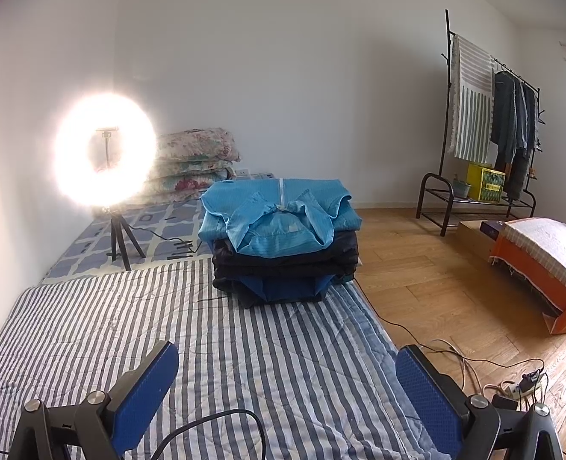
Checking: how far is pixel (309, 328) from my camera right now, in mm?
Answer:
460
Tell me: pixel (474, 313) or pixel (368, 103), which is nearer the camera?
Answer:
pixel (474, 313)
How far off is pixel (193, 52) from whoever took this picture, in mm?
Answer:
1361
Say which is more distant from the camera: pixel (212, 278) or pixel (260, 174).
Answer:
pixel (260, 174)
